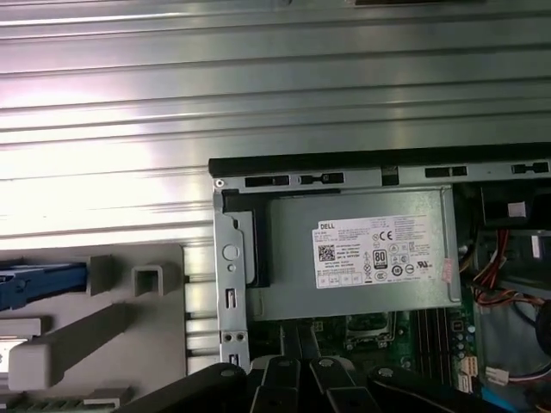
* **estimated depth of the disk @ (42, 286):** 26.3 centimetres
* **sensor-to-surface at (110, 212) distance:** 37.1 centimetres
* **camera range to the surface at (128, 307):** 35.9 centimetres
* **range to the surface at (408, 30):** 39.0 centimetres
* **less depth (the surface at (268, 130) vs the surface at (227, 346)):** The surface at (227, 346)
* **camera-to-surface at (261, 18) distance:** 38.7 centimetres
* **Distance (the disk @ (42, 286), the surface at (128, 307)):** 10.8 centimetres
* **dist the surface at (268, 130) to the surface at (261, 18):** 13.1 centimetres
